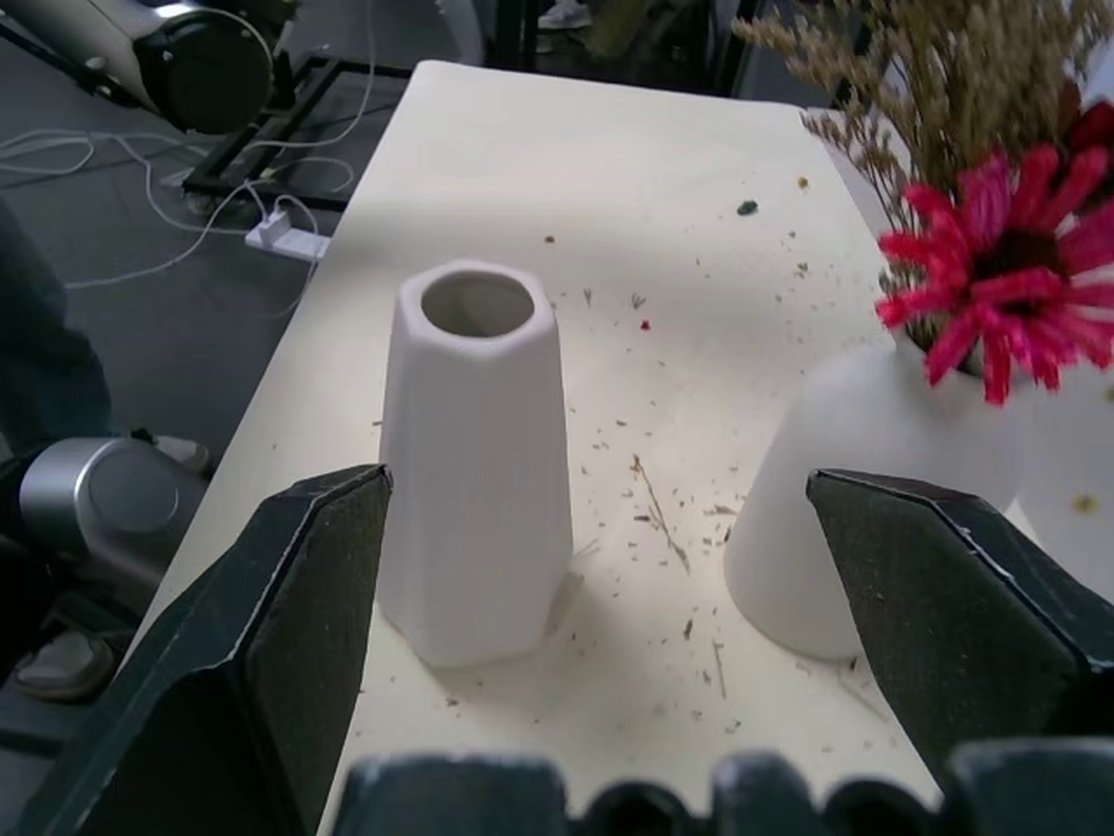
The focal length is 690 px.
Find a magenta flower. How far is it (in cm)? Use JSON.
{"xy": [1012, 274], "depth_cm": 14.6}
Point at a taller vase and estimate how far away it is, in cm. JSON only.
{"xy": [477, 535], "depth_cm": 20.2}
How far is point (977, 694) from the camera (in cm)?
6.8
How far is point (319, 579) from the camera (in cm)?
7.2
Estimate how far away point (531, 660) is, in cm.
25.6
